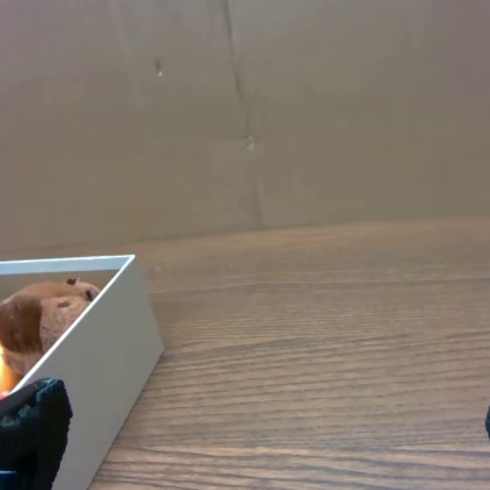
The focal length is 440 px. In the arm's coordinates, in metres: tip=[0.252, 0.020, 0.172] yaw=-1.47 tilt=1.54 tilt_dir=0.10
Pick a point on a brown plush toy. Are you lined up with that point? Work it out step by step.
Brown plush toy: pixel (36, 315)
Going straight down, the gripper lands: below the image
Error right in the image ~ -0.179 m
Error up in the image ~ 0.183 m
Image right, in the arm's axes = (cos(yaw), sin(yaw)) = (cos(-1.47), sin(-1.47)) = (0.101, -0.995)
Image up, in the arm's axes = (-sin(yaw), cos(yaw)) = (0.995, 0.101)
Move = error right * image right + error up * image up = -0.179 * (0.101, -0.995) + 0.183 * (0.995, 0.101) = (0.164, 0.197) m
Target = tip + move = (0.252, 0.020) + (0.164, 0.197) = (0.416, 0.217) m
Distance to move = sqrt(0.164**2 + 0.197**2) = 0.256 m
Lined up (within 0.02 m)? 0.256 >= 0.02, so no
